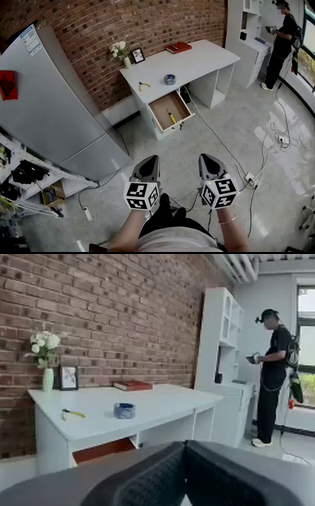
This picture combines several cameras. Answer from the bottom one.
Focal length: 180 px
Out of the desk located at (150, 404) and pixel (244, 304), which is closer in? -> the desk located at (150, 404)
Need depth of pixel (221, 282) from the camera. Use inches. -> 98.5 inches
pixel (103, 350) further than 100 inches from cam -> no
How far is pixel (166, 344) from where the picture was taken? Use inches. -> 68.2 inches
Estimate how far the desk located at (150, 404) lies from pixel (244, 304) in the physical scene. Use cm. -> 289.3 centimetres
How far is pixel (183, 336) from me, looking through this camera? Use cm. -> 193.0 centimetres
